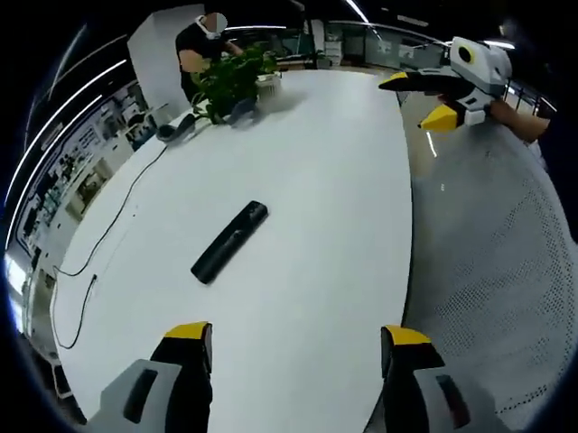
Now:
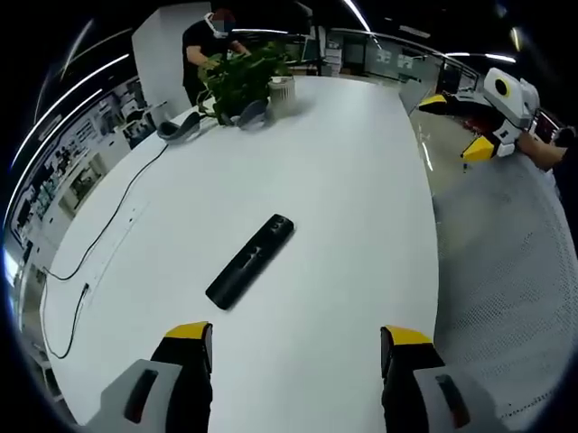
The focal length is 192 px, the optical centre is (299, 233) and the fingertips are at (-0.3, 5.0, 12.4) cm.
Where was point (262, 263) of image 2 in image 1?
[239, 242]
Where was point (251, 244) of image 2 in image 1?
[231, 227]
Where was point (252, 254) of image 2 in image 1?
[231, 235]
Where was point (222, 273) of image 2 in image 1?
[205, 253]
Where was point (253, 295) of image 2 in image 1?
[232, 272]
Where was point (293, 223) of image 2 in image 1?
[267, 207]
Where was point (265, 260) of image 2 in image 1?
[241, 239]
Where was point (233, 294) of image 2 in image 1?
[214, 269]
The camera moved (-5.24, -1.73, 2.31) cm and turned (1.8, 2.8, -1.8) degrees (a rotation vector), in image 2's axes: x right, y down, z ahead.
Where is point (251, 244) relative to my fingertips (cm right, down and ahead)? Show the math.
In image 1: (231, 227)
Lens distortion: too large to triangulate
Depth by eye ≈ 24.7 cm
Right of the camera ≈ -6.3 cm
Down from the camera ≈ 1.6 cm
From the fingertips = (right, down, depth) − fingertips = (-6.3, 1.6, 24.7) − (-0.3, 5.0, 12.4) = (-6.0, -3.4, 12.3) cm
Between the fingers? no
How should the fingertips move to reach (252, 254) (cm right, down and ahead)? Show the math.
In image 1: (231, 235)
Lens distortion: too large to triangulate
Depth by eye ≈ 23.9 cm
Right of the camera ≈ -6.0 cm
Down from the camera ≈ 2.8 cm
From the fingertips = (right, down, depth) − fingertips = (-6.0, 2.8, 23.9) − (-0.3, 5.0, 12.4) = (-5.7, -2.2, 11.5) cm
Between the fingers? no
